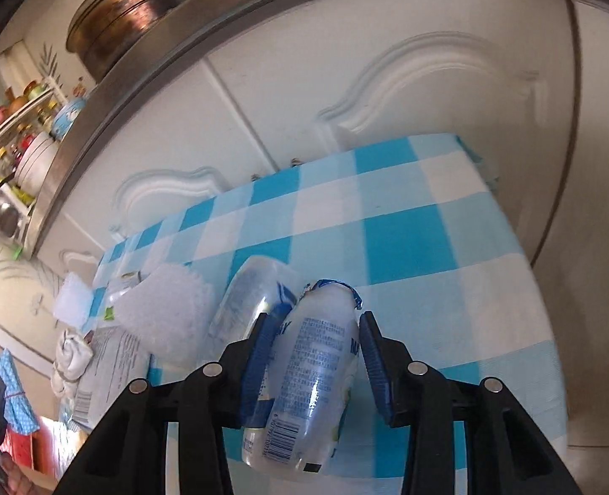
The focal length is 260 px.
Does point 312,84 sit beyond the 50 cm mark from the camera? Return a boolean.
false

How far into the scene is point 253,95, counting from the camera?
Estimated at 22.1 cm.

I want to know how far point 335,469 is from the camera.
Its depth is about 9.4 cm.

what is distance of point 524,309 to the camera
Roughly 9.9 cm from the viewpoint.

